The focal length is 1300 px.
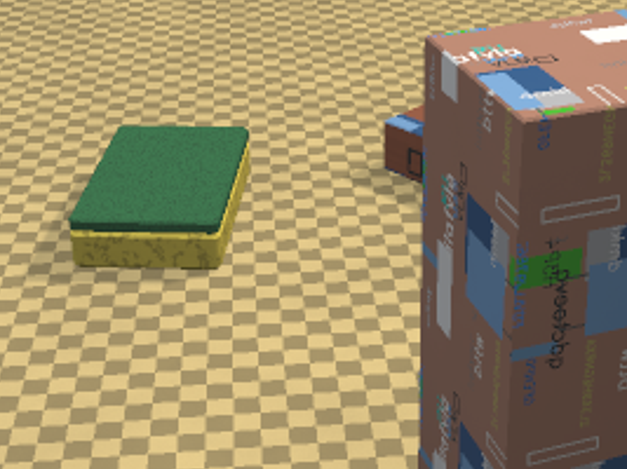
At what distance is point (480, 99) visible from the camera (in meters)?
0.334

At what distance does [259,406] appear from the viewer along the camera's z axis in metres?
0.481

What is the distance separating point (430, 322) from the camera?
40.2 cm

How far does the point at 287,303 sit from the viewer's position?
54.2 cm

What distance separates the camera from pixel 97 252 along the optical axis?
1.856 ft

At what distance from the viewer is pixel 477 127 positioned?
1.113 feet

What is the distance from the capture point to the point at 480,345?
0.365 metres
